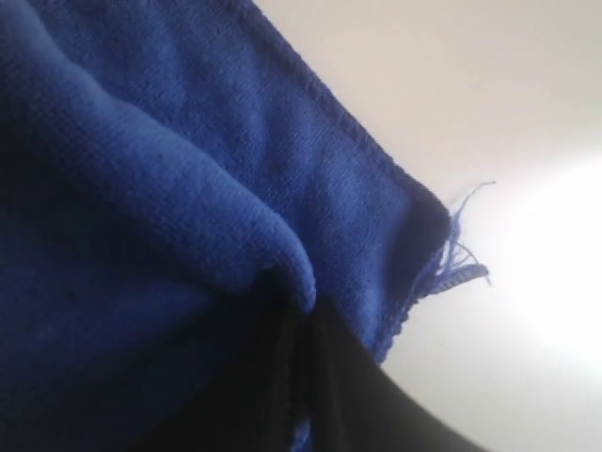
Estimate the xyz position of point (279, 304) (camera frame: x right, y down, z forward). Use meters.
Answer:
(-0.005, 0.023, 0.108)

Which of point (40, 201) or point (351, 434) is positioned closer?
point (351, 434)

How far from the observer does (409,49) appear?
16.9cm

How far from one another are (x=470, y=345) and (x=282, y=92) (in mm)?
106

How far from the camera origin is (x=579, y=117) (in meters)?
0.20

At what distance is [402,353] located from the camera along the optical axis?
148 mm

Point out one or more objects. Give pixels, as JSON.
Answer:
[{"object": "blue cloth", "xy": [169, 188]}]

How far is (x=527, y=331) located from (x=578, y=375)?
3.1 centimetres

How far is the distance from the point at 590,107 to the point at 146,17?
0.617 ft

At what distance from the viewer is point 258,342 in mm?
91

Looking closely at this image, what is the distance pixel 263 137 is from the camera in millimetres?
130

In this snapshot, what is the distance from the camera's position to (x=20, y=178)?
0.354 ft

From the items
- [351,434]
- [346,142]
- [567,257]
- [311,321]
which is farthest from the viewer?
[567,257]

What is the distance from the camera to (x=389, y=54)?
0.540 ft

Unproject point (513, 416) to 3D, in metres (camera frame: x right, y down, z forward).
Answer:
(0.074, 0.074, 0.163)

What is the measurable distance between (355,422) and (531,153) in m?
0.16

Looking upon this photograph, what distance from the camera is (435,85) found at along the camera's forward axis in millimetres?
171

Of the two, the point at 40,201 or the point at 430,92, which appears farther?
the point at 430,92
